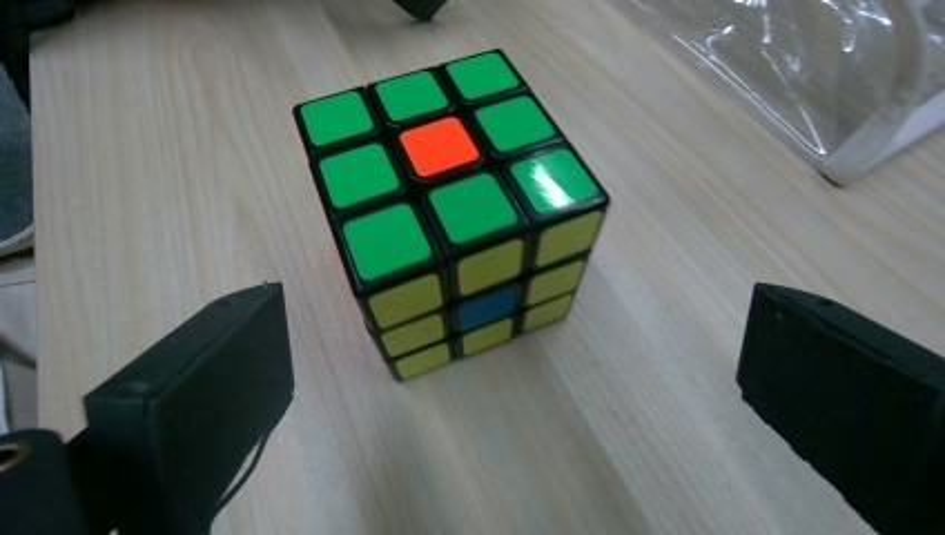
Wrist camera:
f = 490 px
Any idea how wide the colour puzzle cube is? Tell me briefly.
My estimate is 5.5 cm.
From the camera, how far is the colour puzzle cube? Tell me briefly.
Looks like 10.2 cm.
